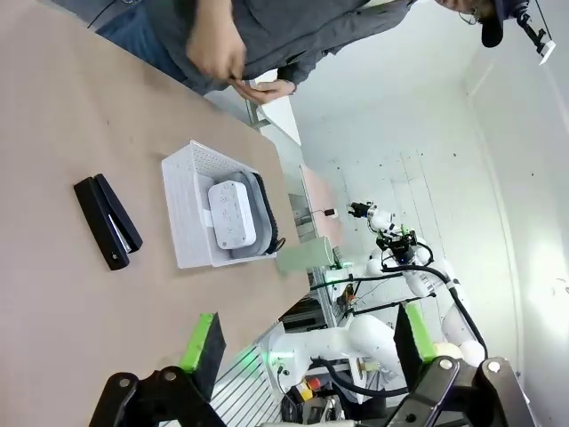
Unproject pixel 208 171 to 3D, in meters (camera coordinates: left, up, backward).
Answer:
(0.157, 0.097, -0.650)

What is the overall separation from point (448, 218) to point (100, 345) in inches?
148.79

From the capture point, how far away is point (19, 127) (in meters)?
0.270

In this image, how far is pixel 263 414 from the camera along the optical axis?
2.851 feet

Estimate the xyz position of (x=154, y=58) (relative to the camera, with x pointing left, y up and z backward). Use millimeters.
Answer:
(296, 364, -630)

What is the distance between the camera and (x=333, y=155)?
4.115 metres

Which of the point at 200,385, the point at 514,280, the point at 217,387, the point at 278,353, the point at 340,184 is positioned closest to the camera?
the point at 200,385

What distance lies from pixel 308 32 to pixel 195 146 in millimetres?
382

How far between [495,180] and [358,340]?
326.8 cm

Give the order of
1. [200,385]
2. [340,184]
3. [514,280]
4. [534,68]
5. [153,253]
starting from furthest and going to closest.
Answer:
[340,184] → [514,280] → [534,68] → [153,253] → [200,385]

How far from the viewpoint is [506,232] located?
10.133ft

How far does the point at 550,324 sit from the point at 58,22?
3.789 metres

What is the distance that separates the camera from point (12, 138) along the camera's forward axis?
0.262m

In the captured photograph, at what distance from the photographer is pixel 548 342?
2290 mm

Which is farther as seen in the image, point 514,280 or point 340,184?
point 340,184

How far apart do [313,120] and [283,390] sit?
3737 mm

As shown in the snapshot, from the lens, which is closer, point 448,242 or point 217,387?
point 217,387

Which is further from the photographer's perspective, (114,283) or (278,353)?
(278,353)

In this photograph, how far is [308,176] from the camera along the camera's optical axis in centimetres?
248.2

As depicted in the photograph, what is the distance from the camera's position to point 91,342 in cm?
31.0

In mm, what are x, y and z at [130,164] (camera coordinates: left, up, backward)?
(239, 84, -457)

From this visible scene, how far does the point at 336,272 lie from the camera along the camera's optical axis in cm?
236.2

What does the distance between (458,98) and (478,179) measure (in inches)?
41.41
